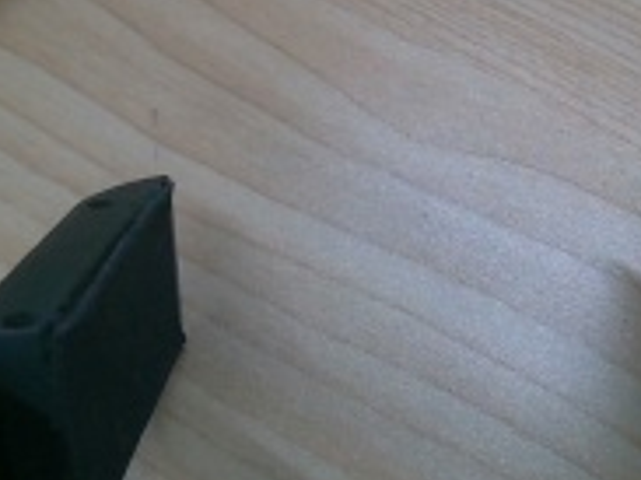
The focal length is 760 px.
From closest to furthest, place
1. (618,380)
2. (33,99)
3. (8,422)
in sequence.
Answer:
(8,422) → (618,380) → (33,99)

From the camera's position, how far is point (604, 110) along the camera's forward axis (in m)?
0.121

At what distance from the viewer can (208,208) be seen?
0.116 metres

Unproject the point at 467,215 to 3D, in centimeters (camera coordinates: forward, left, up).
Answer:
(11.4, -2.2, 0.4)

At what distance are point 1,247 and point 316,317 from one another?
0.048m

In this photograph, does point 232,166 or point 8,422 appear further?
point 232,166

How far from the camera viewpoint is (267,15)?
131mm

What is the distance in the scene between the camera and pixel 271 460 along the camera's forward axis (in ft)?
0.333

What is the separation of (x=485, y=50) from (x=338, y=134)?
3.0 cm

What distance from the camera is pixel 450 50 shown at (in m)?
0.126

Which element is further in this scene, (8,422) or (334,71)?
(334,71)

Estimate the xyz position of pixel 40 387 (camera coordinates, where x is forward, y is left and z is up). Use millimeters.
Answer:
(63, 22, -12)

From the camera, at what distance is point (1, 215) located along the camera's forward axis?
0.386 feet

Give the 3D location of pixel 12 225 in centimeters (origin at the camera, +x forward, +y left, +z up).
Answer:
(11.7, 4.6, 0.2)

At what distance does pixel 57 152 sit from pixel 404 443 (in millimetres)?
69

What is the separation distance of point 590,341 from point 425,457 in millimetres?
28

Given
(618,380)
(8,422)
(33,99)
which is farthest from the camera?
(33,99)

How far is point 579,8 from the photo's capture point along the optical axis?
12.9cm

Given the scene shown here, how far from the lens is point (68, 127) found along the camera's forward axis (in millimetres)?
123

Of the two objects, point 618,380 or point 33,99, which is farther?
point 33,99

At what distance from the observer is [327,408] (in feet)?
0.340

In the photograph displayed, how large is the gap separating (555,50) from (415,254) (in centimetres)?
4.5

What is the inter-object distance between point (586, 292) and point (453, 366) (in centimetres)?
2.2
